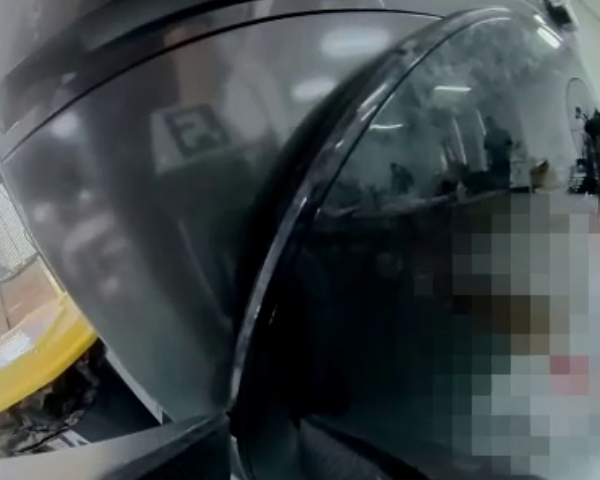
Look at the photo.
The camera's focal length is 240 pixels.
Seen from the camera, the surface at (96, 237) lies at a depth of 9.4 centimetres.
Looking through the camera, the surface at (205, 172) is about 10.3 centimetres away.
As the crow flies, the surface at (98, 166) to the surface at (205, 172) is 4.9 centimetres.
